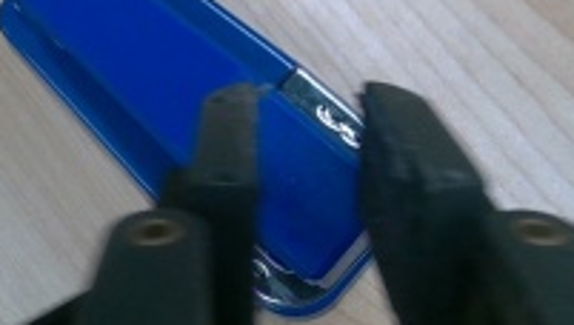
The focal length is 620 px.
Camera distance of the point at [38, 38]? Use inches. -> approx. 7.1 inches
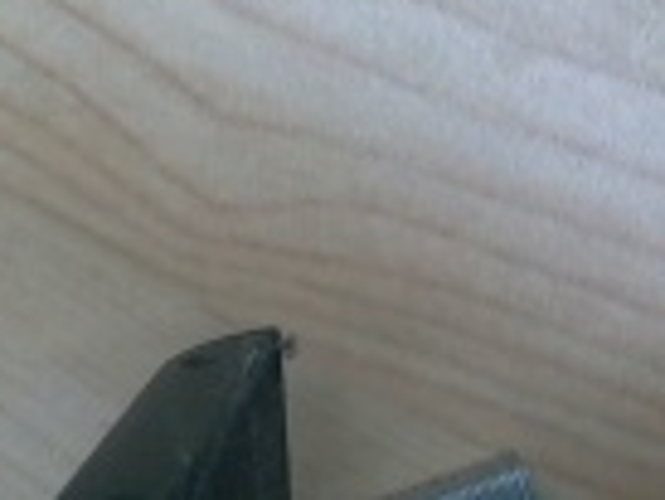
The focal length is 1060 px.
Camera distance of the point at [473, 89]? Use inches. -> approx. 4.4 inches
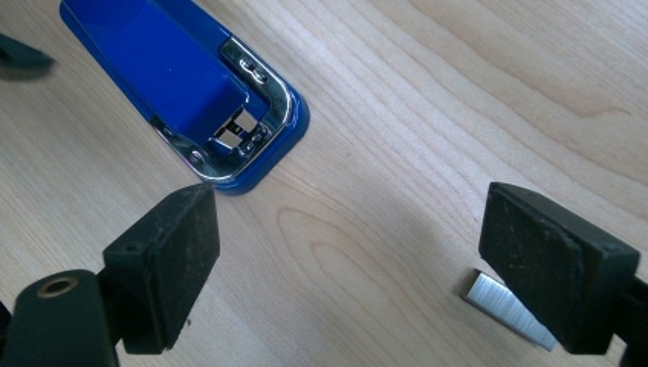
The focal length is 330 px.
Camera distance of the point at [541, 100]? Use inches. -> approx. 5.5 inches
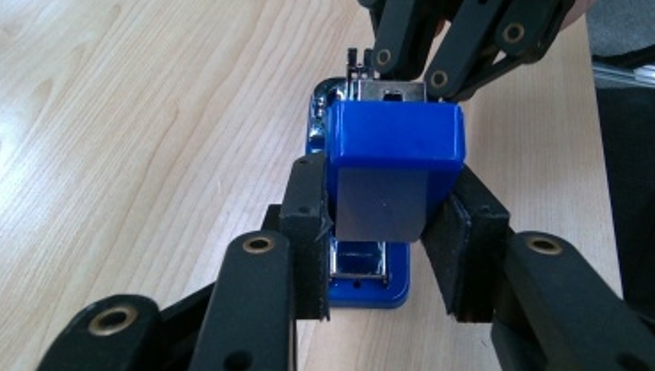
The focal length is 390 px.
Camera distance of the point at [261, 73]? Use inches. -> approx. 10.1 inches
